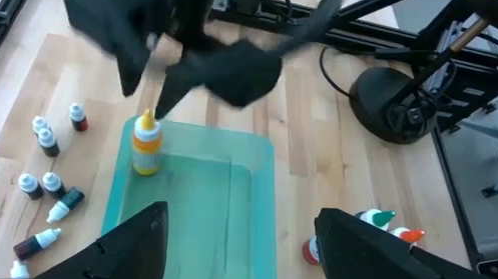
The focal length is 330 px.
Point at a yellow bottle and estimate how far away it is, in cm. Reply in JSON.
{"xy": [147, 134], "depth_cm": 35.0}
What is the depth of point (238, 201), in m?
0.439
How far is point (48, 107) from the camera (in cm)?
44.6
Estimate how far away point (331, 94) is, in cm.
57.0
